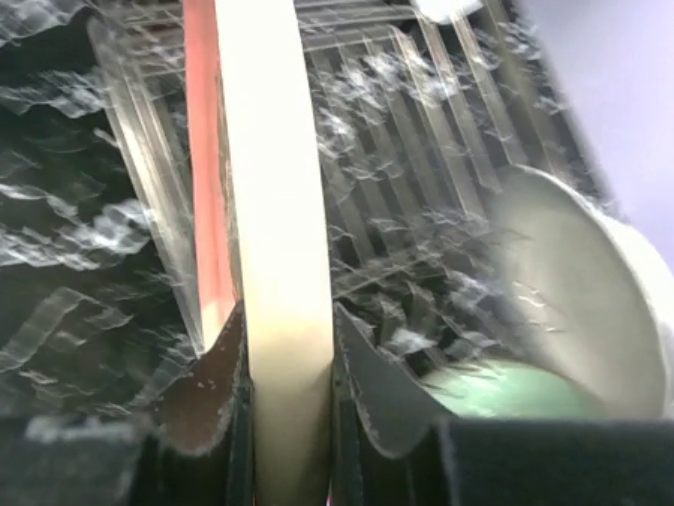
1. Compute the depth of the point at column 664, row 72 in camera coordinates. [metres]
0.595 metres
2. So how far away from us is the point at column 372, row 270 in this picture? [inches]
19.5 inches
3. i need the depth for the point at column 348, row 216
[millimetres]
492 millimetres
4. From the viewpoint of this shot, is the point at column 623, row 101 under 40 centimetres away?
nope
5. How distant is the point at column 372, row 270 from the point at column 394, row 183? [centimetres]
8.5 centimetres
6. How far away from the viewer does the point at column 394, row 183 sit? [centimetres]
52.7 centimetres
